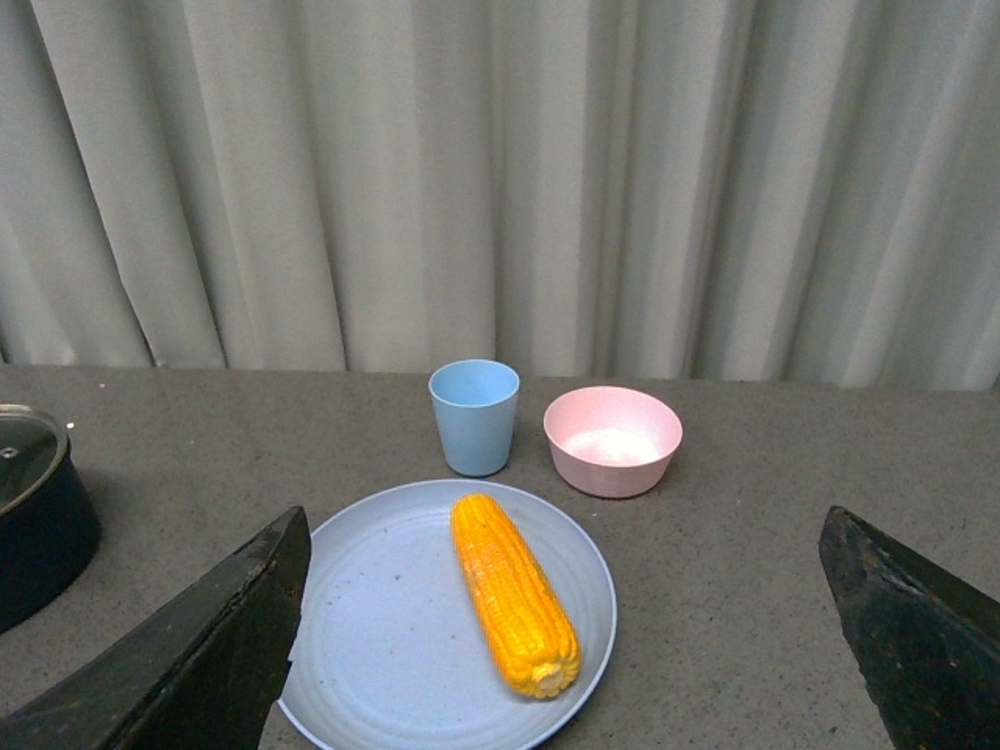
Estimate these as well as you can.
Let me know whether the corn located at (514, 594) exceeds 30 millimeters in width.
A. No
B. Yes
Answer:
B
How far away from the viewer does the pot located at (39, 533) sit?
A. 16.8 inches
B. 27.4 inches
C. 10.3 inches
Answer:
A
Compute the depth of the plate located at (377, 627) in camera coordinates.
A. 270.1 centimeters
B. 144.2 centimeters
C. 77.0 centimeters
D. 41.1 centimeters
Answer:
D
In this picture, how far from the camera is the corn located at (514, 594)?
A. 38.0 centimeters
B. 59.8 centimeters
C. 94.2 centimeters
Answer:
A
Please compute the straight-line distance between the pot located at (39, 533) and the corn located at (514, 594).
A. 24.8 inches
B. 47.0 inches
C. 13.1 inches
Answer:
C
